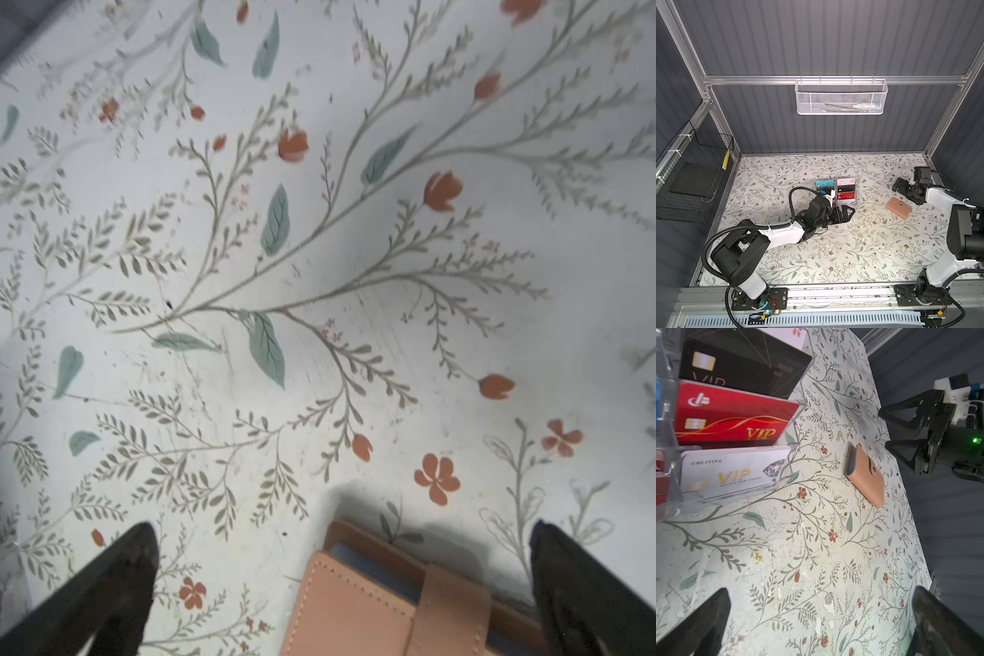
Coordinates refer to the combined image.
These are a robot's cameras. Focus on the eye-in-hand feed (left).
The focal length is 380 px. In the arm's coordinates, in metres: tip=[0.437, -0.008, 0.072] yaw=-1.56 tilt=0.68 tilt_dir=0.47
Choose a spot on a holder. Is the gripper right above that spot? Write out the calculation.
Holder: at (381, 619)
Going straight down, the gripper lands at: (393, 483)
Offset right in the picture ≈ 0.000 m
Offset up in the picture ≈ -0.038 m
Picture right, in the arm's axes = (cos(yaw), sin(yaw)) = (cos(-1.56), sin(-1.56)) = (0.011, -1.000)
Picture up, in the arm's axes = (-sin(yaw), cos(yaw)) = (1.000, 0.011)
Move = offset right · picture right + offset up · picture up = 0.000 · (0.011, -1.000) + (-0.038) · (1.000, 0.011) = (-0.038, 0.000) m
Goal = tip + move = (0.437, -0.008) + (-0.038, 0.000) = (0.399, -0.008) m
Distance to move = √((-0.038)² + 0.000²) = 0.038 m
Lined up (within 0.02 m)? 0.038 ≥ 0.02, so no
